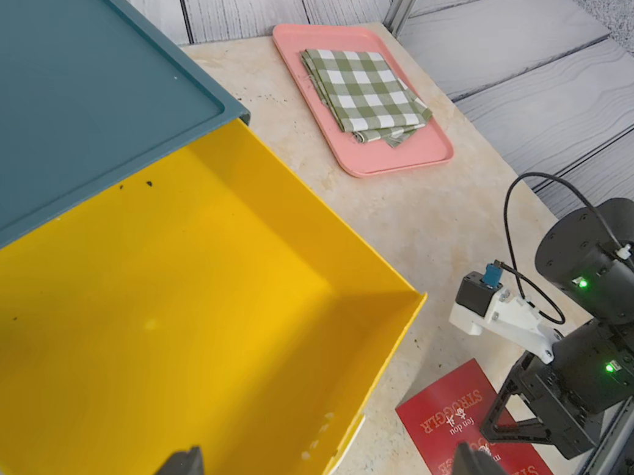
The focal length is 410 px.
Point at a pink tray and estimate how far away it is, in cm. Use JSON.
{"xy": [414, 159], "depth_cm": 63.0}
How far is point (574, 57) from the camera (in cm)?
65.6
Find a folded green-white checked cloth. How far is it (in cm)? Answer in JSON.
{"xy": [364, 96], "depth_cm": 65.0}
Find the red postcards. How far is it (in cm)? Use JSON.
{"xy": [446, 413], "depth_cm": 40.5}
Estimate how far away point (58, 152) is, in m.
0.190
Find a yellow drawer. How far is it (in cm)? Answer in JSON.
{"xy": [128, 318], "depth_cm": 23.7}
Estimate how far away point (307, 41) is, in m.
0.690
